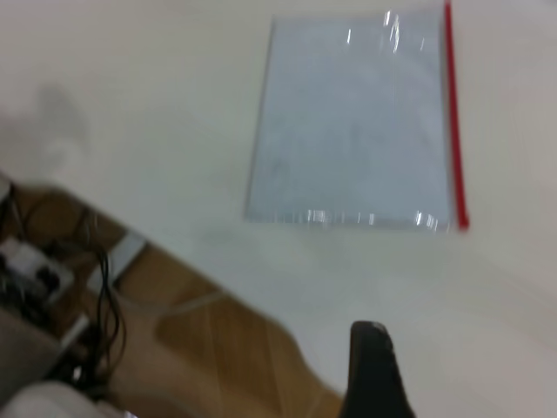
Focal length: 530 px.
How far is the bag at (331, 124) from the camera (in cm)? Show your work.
Actual size ≈ 22.9 cm
Opposite edges: (256, 131), (456, 114)
Size in the image = √((456 - 256)² + (131 - 114)²) = 201 px
Depth = focal length × actual size / size in the image = 530 × 22.9 / 201 = 60.4 cm
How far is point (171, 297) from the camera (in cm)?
142.5
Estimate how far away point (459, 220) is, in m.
0.547
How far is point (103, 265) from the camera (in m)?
1.452
